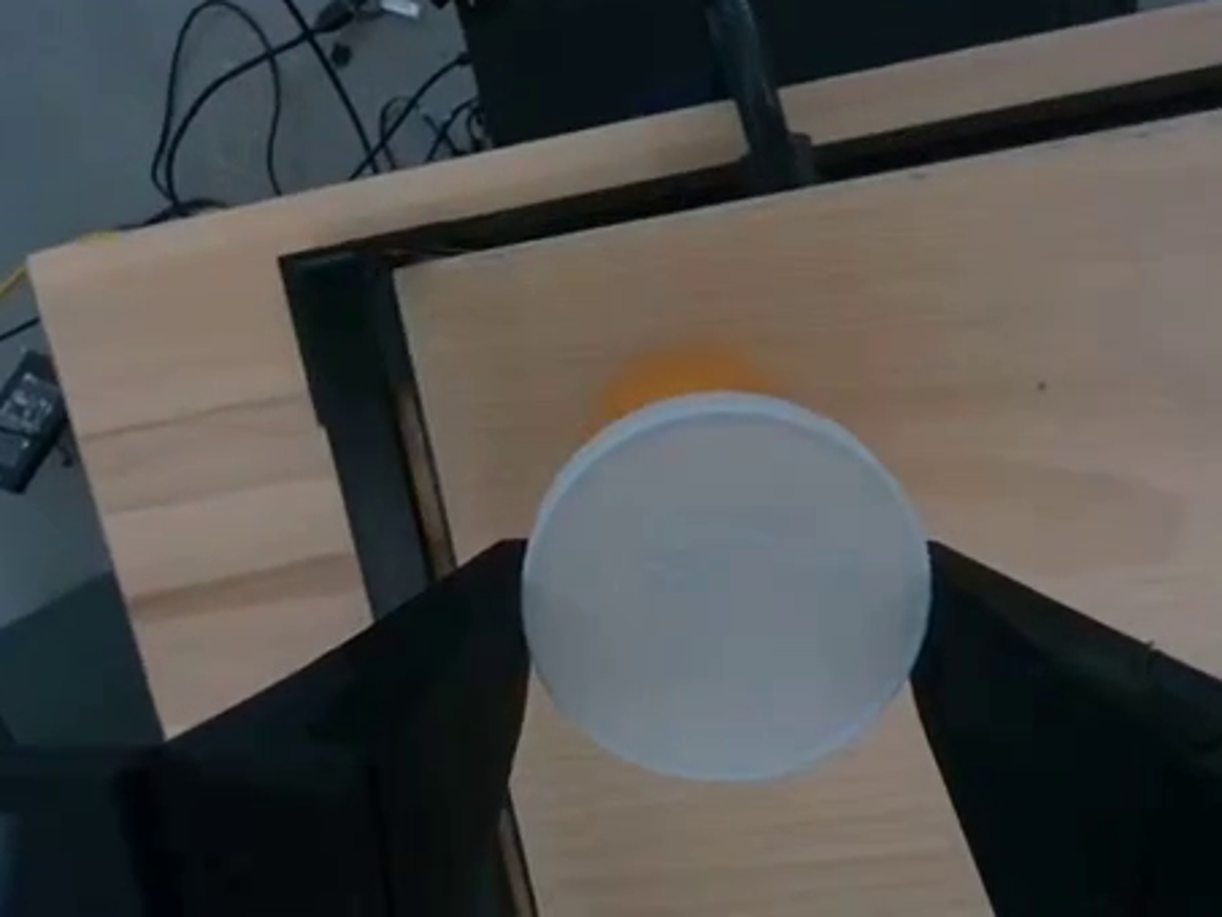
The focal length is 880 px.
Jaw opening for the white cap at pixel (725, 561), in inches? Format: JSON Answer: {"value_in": 1.8}
